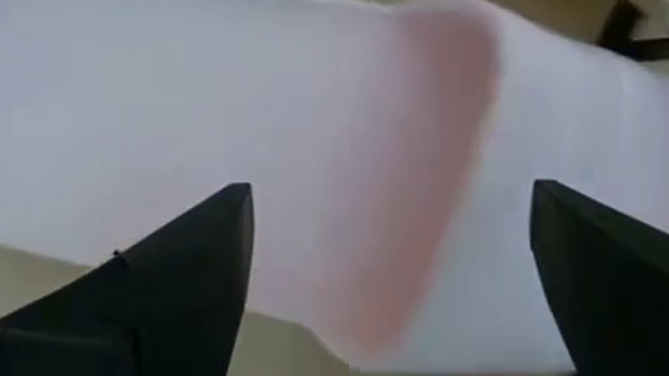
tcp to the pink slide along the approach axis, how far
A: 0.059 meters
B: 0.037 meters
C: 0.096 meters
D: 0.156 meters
A
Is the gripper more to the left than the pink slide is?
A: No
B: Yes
A
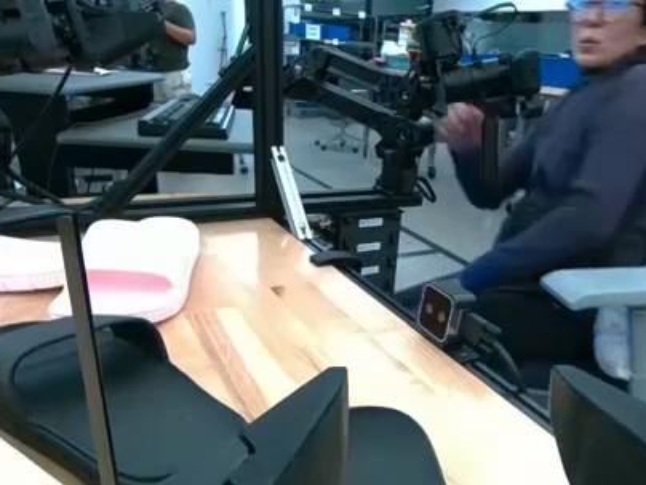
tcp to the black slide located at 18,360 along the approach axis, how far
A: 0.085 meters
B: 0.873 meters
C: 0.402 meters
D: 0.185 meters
D
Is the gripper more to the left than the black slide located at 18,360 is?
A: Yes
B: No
B
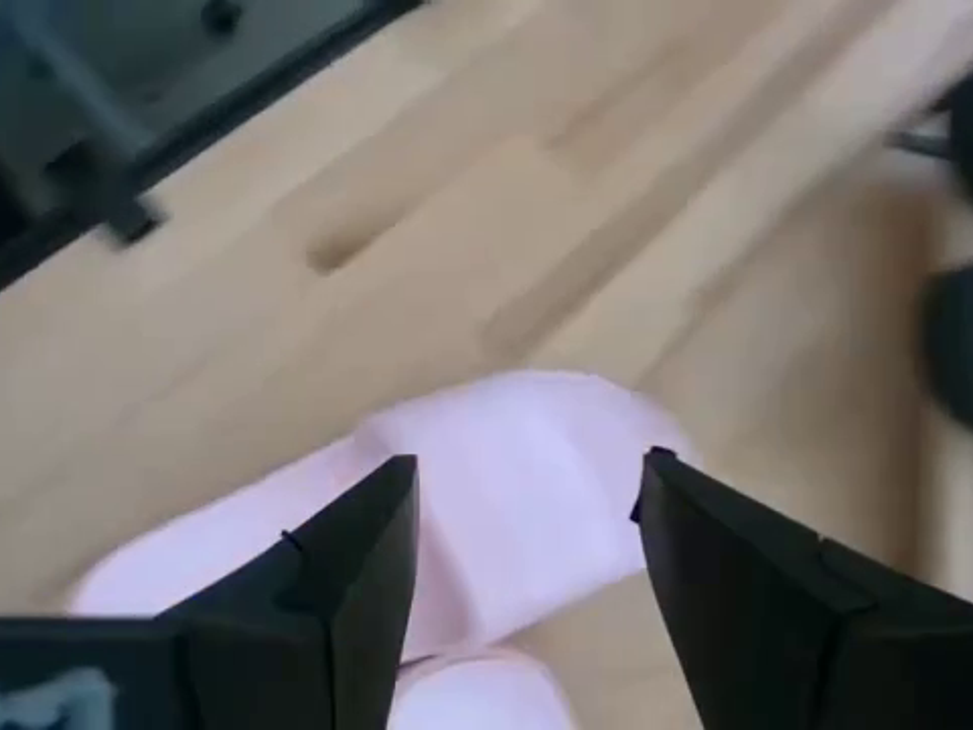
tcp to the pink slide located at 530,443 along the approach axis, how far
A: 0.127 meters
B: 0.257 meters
A
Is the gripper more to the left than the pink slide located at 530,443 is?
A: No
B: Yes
B
